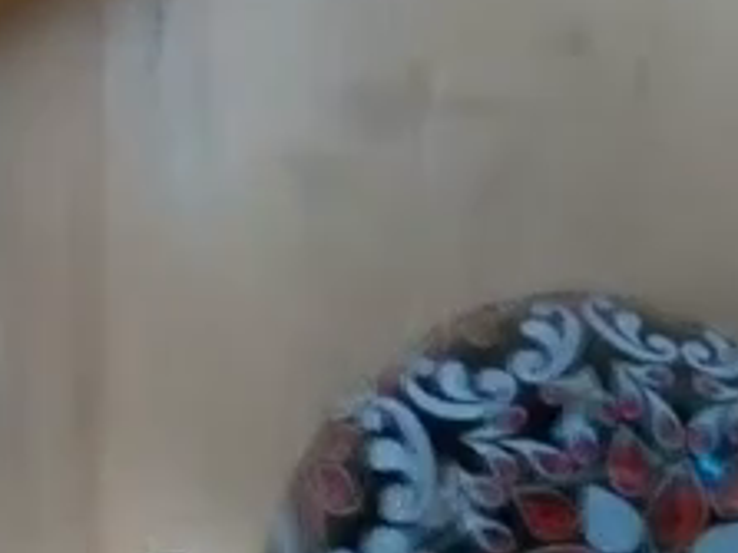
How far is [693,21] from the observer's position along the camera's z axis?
0.10 meters

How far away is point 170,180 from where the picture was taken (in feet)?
0.37

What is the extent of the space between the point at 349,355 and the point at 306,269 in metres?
0.01

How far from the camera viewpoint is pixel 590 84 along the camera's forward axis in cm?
10.4

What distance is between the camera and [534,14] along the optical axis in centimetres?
10.4

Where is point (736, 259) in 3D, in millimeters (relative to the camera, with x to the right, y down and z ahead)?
(37, -2, 106)

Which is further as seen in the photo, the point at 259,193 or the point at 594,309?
the point at 259,193

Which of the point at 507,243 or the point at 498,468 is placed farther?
the point at 507,243

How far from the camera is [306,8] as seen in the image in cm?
10.6

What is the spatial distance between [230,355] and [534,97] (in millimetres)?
41

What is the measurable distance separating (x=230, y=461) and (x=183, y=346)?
0.045ft

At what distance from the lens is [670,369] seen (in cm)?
7.9

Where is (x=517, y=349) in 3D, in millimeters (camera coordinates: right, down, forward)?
(11, 6, 81)

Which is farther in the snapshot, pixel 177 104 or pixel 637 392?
pixel 177 104

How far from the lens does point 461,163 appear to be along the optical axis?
10.8 cm

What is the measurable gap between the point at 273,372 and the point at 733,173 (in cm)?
5.1

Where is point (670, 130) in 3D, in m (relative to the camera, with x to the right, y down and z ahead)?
(0.029, -0.014, 0.104)

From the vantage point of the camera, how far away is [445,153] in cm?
10.8

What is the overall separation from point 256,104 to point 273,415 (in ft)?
0.11

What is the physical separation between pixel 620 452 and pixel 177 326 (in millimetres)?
54

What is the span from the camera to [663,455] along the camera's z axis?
0.08 m
